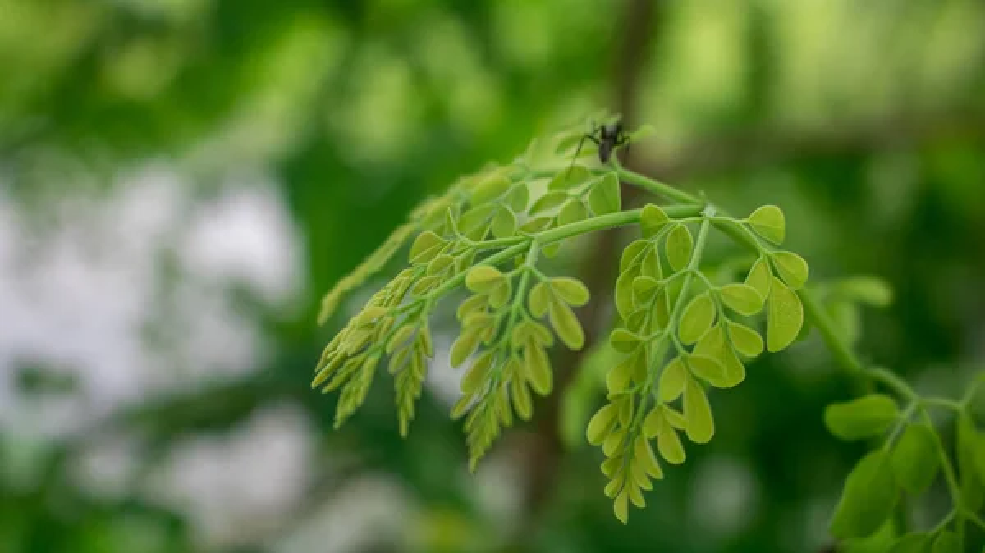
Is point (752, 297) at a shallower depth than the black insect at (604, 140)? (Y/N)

Y

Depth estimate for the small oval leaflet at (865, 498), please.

approximately 24.9 centimeters

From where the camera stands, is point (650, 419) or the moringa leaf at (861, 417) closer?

point (650, 419)

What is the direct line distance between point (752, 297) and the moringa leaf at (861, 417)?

approximately 4.4 centimeters

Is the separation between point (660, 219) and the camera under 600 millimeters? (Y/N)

Y

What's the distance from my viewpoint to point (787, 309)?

approximately 22.6 centimeters

